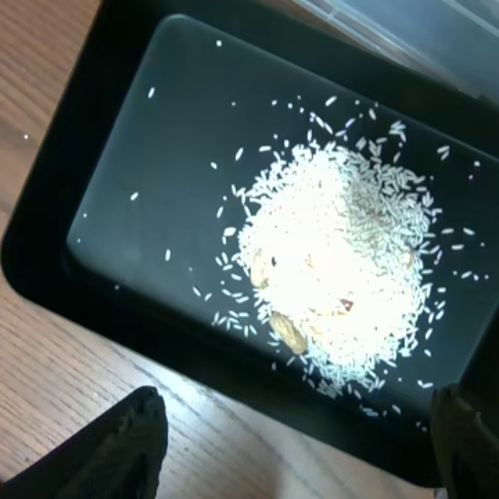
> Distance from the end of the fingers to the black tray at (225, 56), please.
223 millimeters.
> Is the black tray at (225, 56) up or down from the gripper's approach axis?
Up.
